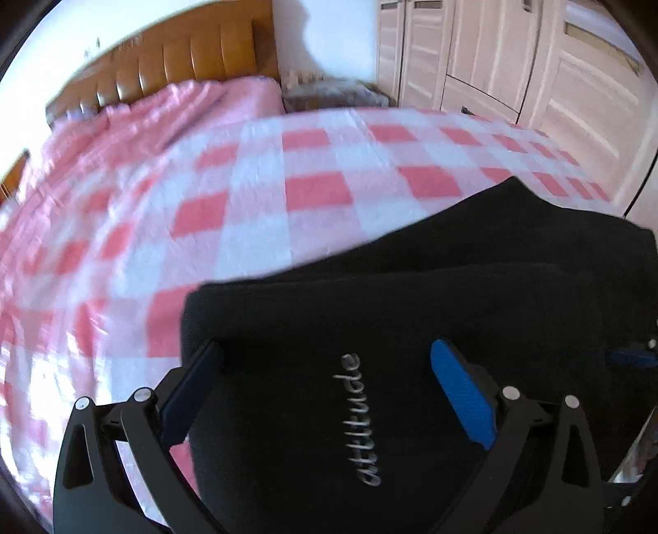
Prompt: Between the spot at (x=366, y=161) and the pink checked bed seen at (x=288, y=173), what's the distance? Answer in a sentence.
Response: The Euclidean distance from the spot at (x=366, y=161) to the pink checked bed seen at (x=288, y=173) measures 82 mm.

Prompt: Between the spot at (x=444, y=106) and the spot at (x=415, y=136), what's the distance? Answer in a sentence.
Response: The Euclidean distance from the spot at (x=444, y=106) to the spot at (x=415, y=136) measures 786 mm.

Prompt: Between the spot at (x=262, y=416) and the spot at (x=510, y=168), what's the distance? Answer in a sentence.
Response: The Euclidean distance from the spot at (x=262, y=416) to the spot at (x=510, y=168) measures 379 mm.

